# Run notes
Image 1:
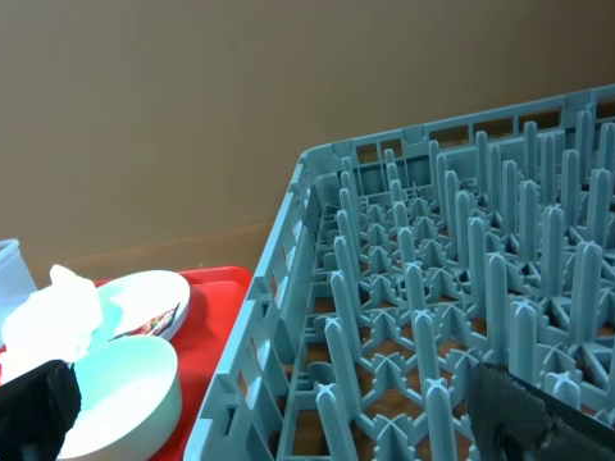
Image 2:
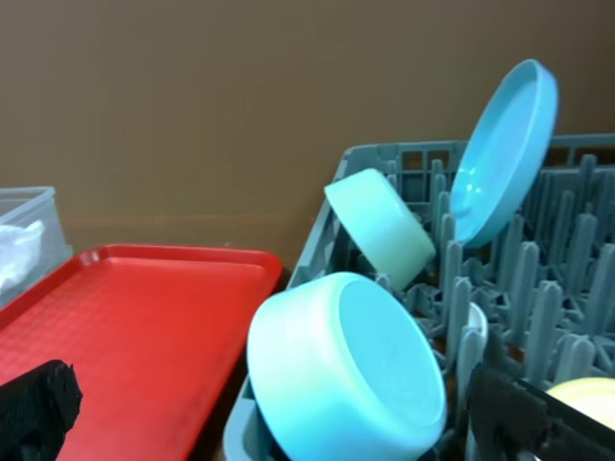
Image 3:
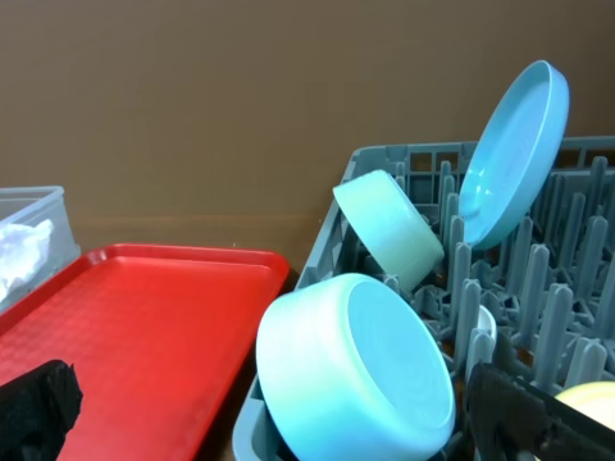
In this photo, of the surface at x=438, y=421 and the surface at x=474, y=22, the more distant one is the surface at x=474, y=22.
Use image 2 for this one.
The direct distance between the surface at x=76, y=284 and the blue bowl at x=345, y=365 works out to seventeen inches.
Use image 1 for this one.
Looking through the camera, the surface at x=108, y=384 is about fourteen inches away.
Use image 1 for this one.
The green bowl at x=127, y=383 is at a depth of fourteen inches.
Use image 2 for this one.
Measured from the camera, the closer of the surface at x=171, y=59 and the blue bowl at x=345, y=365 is the blue bowl at x=345, y=365.
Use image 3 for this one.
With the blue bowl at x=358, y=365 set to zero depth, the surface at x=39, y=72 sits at seventeen inches.
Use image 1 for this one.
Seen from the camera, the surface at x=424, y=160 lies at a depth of twenty-two inches.
